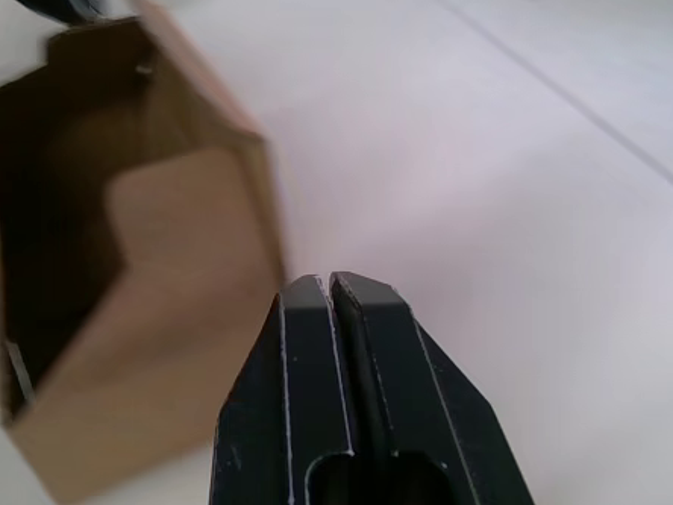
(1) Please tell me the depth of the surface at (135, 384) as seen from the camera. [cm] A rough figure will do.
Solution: About 13cm.
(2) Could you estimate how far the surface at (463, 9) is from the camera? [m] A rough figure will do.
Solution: The surface at (463, 9) sits about 0.32m away.
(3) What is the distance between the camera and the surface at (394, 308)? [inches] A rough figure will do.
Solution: 3in.
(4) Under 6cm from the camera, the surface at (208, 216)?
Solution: No
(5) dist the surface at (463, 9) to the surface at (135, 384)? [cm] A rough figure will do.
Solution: About 27cm.
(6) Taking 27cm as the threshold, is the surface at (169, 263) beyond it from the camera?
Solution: No
